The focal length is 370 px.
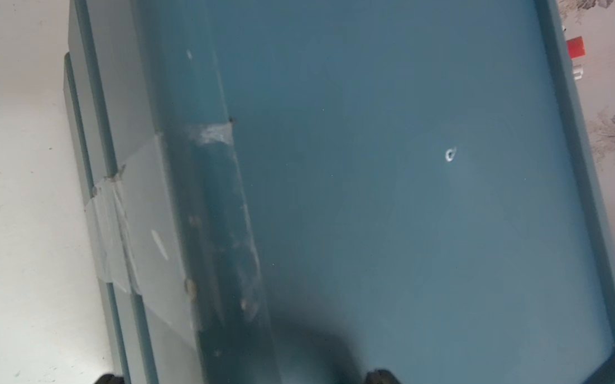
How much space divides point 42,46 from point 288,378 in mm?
288

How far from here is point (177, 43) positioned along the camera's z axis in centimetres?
7.4

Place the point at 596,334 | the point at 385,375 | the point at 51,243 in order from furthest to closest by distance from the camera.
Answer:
the point at 51,243
the point at 596,334
the point at 385,375

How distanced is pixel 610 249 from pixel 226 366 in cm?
18.7

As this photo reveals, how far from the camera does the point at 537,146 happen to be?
0.578 ft

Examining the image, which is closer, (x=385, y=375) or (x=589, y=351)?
(x=385, y=375)

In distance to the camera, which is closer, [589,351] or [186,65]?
[186,65]

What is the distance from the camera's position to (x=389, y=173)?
122mm

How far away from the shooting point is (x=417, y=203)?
128 millimetres

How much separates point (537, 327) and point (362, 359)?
0.288ft

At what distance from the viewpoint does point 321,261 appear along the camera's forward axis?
10.3cm

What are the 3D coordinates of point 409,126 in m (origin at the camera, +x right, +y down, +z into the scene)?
(0.032, -0.021, 0.130)

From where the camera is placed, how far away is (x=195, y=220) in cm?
7.4

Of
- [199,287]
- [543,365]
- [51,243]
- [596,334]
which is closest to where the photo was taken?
[199,287]

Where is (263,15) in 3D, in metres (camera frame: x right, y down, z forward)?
(-0.012, -0.044, 0.098)

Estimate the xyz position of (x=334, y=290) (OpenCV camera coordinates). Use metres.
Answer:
(0.006, 0.025, 0.105)

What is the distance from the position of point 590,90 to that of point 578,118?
590mm

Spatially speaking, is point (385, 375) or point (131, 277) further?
point (131, 277)

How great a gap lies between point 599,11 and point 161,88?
77.8cm

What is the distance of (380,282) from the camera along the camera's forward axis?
0.377 ft

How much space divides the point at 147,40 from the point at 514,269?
14.8 cm

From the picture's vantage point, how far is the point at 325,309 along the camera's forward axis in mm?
102

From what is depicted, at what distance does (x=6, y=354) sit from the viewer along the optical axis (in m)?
0.22
